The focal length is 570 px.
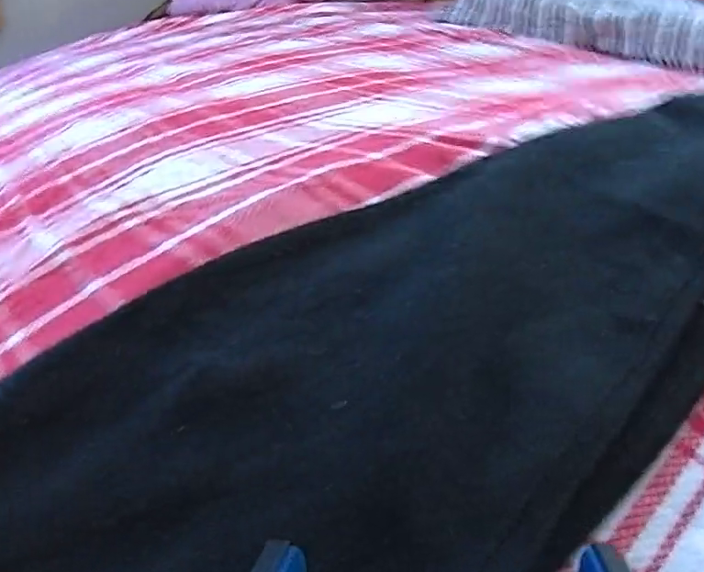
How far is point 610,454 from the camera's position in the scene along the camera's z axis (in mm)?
143

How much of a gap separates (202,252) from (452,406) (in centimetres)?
13.5

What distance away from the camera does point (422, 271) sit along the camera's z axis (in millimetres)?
212

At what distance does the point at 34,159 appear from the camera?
40.1 cm

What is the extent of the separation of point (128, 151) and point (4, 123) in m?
0.315

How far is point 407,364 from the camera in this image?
0.562ft

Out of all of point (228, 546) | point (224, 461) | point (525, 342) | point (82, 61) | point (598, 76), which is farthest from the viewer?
point (82, 61)

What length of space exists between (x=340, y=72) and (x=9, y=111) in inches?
16.90

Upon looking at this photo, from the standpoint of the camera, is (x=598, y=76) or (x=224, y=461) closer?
(x=224, y=461)

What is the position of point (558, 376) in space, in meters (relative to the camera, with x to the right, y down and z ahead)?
(0.063, 0.027, 0.163)

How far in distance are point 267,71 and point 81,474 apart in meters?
0.515

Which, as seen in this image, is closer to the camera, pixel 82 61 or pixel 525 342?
pixel 525 342

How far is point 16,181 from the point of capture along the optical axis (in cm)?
36.4

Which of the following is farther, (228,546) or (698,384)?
(698,384)

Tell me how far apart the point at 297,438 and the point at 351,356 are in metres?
0.035

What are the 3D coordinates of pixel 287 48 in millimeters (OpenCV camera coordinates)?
(-91, -314, 690)

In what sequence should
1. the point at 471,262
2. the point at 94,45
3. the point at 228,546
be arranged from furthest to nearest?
the point at 94,45, the point at 471,262, the point at 228,546

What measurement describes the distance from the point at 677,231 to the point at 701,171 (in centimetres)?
6.4

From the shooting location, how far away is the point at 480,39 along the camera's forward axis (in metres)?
0.754

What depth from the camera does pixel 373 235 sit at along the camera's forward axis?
235 mm

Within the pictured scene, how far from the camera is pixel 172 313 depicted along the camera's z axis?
195 millimetres

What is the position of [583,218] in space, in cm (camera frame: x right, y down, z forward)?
(9.7, -3.2, 22.5)

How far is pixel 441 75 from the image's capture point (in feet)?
1.772
